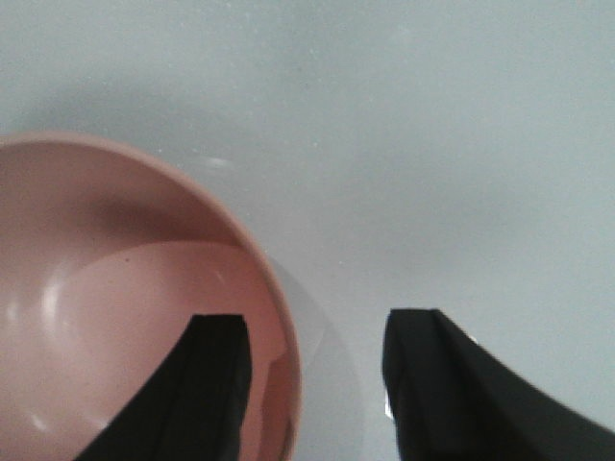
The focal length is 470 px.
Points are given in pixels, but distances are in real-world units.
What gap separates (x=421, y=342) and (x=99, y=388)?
0.466ft

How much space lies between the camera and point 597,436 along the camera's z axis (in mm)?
66

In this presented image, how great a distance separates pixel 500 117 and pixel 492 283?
62 mm

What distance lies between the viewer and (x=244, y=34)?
18.2 centimetres

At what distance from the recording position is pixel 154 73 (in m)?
0.187

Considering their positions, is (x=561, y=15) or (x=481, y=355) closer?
(x=481, y=355)

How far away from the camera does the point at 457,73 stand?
175mm

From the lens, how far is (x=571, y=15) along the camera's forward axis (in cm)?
16.9

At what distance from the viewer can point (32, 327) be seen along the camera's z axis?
7.17 inches

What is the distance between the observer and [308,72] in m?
0.181

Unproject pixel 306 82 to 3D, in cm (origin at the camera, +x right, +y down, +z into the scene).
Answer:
(0.0, -5.2, 18.1)

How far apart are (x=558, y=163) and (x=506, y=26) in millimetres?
53

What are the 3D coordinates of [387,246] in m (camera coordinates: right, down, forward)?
(0.032, 0.010, 0.182)

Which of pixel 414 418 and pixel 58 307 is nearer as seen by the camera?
pixel 414 418

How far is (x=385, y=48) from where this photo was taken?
0.580 feet

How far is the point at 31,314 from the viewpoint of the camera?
0.600ft

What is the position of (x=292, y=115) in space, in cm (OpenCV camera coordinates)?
(-0.5, -4.0, 18.2)

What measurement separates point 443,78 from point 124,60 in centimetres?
12.3

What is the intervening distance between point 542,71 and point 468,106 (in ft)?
0.092

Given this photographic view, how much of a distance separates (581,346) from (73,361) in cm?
19.3
